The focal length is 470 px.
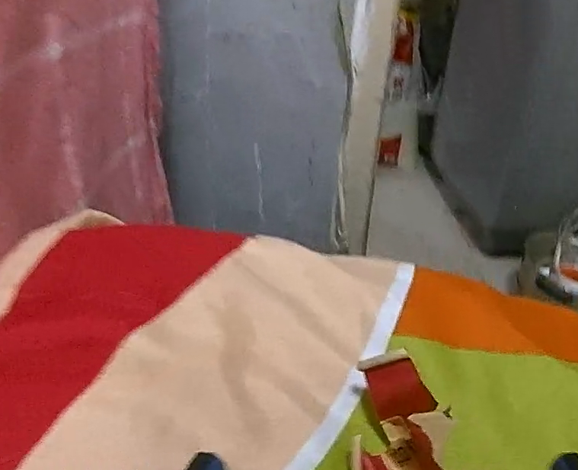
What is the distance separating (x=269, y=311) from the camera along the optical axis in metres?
0.18

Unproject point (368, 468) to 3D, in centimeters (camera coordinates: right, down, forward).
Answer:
(2.4, 7.3, 13.2)

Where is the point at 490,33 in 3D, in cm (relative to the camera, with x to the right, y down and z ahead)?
(44.8, -51.1, 98.7)

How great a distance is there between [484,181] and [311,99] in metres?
0.68

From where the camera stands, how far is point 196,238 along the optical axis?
0.741 feet

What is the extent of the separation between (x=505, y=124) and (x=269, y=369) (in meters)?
0.96

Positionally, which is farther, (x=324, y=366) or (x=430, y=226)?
(x=430, y=226)

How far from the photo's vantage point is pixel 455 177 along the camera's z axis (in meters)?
1.23

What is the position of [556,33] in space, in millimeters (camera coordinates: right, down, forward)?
(493, -434, 762)

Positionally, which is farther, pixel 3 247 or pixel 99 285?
pixel 3 247

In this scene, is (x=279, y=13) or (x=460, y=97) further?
(x=460, y=97)

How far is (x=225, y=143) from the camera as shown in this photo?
21.79 inches

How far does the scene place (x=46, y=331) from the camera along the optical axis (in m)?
0.14

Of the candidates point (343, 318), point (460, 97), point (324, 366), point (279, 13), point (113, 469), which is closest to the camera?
point (113, 469)

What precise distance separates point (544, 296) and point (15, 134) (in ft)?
2.90

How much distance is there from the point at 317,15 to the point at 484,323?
40.1cm

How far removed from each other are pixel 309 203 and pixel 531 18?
0.64 m

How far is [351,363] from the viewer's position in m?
0.17

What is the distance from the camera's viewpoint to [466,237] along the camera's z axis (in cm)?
116.0

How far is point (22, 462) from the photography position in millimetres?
107

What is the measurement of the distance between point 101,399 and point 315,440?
71 mm

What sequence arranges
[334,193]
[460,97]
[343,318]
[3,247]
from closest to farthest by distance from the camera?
[343,318]
[3,247]
[334,193]
[460,97]

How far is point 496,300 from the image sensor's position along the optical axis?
0.21 metres
